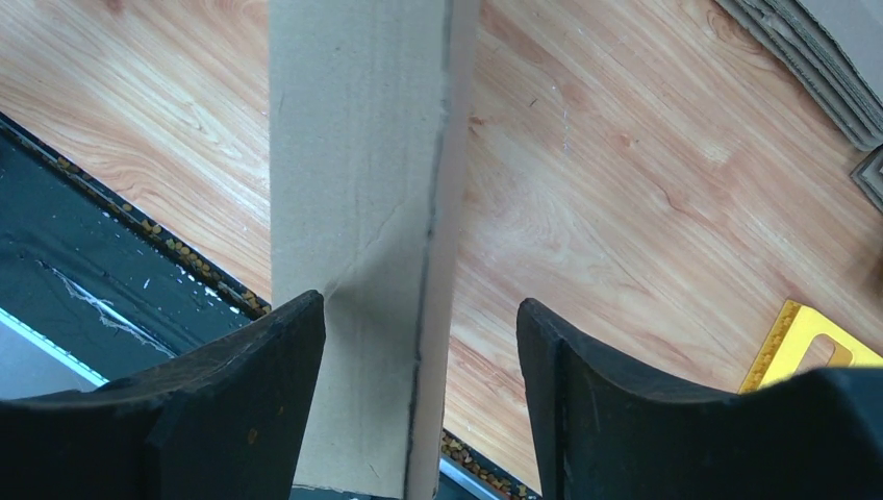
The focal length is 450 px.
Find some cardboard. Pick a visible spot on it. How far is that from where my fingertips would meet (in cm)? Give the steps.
Where the fingertips would meet: pixel (419, 301), depth ≈ 14.9 cm
Cardboard: pixel (369, 56), depth ≈ 13.6 cm
Ahead = object depth - fingertip depth = 13.6 - 14.9 = -1.3 cm
Right of the fingertips ≈ -1.5 cm
Down from the fingertips ≈ -7.6 cm
Total distance = √(ahead² + right² + down²) = √((-1.3)² + (-1.5)² + (-7.6)²) = 7.9 cm
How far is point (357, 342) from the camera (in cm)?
15.6
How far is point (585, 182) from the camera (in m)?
0.324
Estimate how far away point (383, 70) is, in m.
0.137
